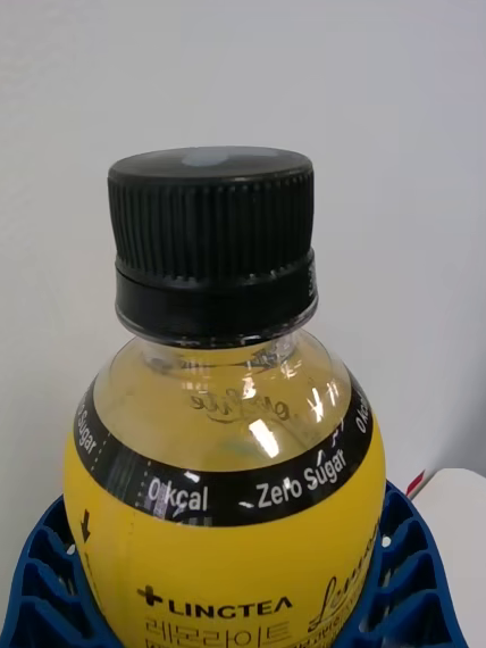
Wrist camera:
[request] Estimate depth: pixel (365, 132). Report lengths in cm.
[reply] 28.2 centimetres
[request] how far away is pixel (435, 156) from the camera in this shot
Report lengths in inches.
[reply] 12.9 inches
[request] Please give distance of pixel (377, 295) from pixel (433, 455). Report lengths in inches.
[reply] 10.2 inches
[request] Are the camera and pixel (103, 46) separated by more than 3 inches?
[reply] yep
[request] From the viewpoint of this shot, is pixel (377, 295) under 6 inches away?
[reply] nope
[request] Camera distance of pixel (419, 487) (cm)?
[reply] 53.4 centimetres
